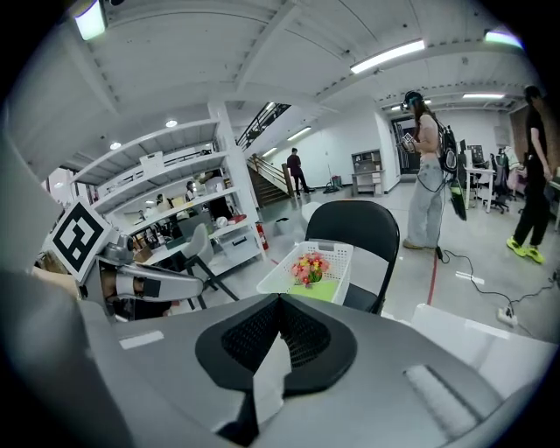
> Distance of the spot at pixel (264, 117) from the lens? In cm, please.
Measured from the camera, the spot at pixel (264, 117) is 429.5 cm away.
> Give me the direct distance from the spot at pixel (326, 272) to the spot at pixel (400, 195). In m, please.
The distance separating the spot at pixel (326, 272) and the spot at pixel (400, 195) is roughly 3.704 m.
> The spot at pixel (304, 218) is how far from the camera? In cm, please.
Seen from the camera, the spot at pixel (304, 218) lies at a depth of 156.3 cm.
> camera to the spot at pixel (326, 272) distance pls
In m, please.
The camera sees the spot at pixel (326, 272) at a depth of 0.626 m.
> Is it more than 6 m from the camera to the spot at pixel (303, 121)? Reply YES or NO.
NO
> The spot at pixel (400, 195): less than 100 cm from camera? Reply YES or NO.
NO
